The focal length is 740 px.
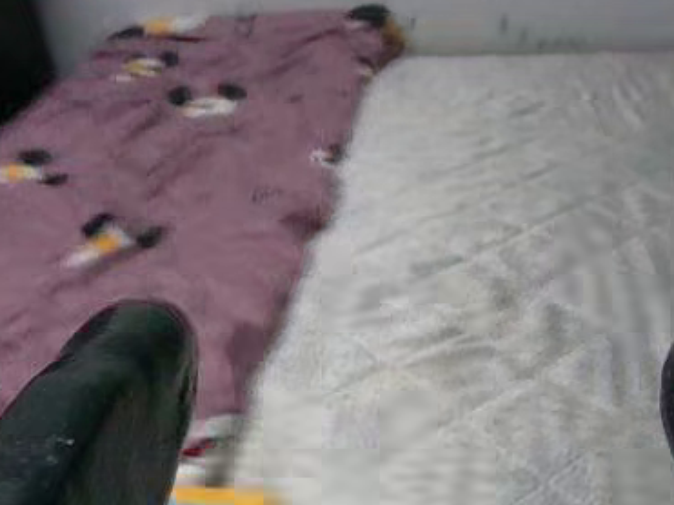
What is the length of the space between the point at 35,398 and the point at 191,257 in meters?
0.793

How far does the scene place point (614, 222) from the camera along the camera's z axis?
86.6cm

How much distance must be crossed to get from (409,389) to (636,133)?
2.119ft

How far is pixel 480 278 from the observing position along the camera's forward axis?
793 mm

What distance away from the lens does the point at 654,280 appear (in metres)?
0.758

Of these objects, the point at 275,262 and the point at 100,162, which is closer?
the point at 275,262

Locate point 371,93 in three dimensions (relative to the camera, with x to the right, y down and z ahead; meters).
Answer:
(0.062, -0.277, 1.323)

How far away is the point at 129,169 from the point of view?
1.088 meters

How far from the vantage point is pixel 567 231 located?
860 millimetres

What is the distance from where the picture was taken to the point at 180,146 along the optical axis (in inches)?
44.54

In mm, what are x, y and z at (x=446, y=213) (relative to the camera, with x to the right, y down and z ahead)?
(136, -47, 925)

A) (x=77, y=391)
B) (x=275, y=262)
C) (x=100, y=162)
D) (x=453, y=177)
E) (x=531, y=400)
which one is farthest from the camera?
(x=100, y=162)

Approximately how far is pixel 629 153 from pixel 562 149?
9.3cm

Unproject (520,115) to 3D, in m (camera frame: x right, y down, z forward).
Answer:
(0.292, -0.217, 1.180)

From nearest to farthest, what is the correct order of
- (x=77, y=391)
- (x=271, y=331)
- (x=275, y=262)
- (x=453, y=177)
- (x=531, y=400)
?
(x=77, y=391), (x=531, y=400), (x=271, y=331), (x=275, y=262), (x=453, y=177)

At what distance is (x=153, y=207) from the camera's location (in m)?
0.988

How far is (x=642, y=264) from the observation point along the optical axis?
2.574 ft

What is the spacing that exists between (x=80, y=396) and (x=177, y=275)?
0.748m

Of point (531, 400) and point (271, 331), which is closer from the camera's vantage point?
point (531, 400)

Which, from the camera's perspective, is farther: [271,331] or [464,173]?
[464,173]

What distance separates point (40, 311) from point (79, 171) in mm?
371

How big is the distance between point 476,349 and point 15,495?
65.6 centimetres

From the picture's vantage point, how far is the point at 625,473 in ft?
1.777
